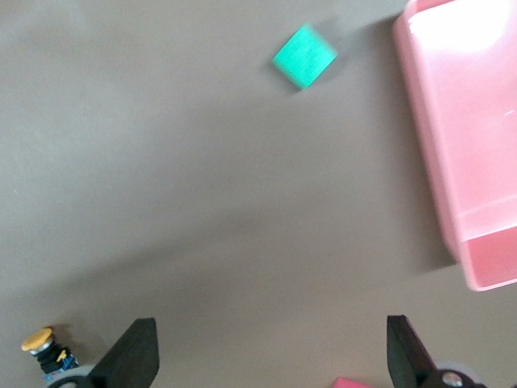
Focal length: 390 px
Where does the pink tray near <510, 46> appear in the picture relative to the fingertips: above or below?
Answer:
The pink tray near <510, 46> appears above the fingertips in the picture.
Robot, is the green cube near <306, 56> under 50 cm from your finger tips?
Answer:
Yep.
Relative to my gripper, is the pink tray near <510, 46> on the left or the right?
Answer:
Right, as far as I can tell.
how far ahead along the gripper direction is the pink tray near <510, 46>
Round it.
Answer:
I'd say 31 cm.
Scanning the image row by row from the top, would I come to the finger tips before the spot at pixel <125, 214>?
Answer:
Nope.
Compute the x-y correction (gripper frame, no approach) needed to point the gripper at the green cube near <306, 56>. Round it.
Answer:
Move 2 cm right and 16 cm up.
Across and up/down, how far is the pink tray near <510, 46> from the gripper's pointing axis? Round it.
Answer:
You'd move 26 cm right and 18 cm up.
